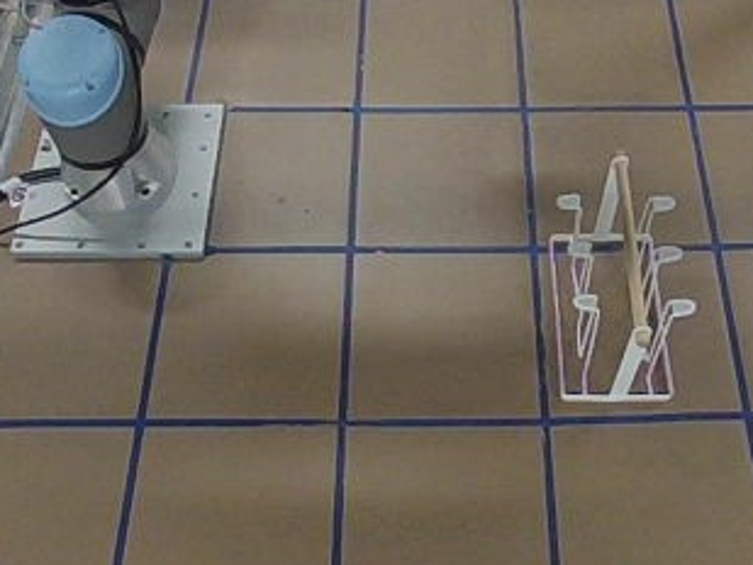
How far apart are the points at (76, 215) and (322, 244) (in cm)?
32.8
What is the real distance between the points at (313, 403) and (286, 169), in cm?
35.7
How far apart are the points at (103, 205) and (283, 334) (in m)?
0.300
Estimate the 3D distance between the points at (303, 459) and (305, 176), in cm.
40.5
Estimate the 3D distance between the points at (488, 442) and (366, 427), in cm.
14.4
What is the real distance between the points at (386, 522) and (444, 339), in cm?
23.9
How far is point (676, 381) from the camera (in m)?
1.083
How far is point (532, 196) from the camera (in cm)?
122.6
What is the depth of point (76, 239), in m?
1.177
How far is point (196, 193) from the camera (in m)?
1.214
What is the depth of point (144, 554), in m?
0.988
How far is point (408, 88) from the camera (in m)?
1.319
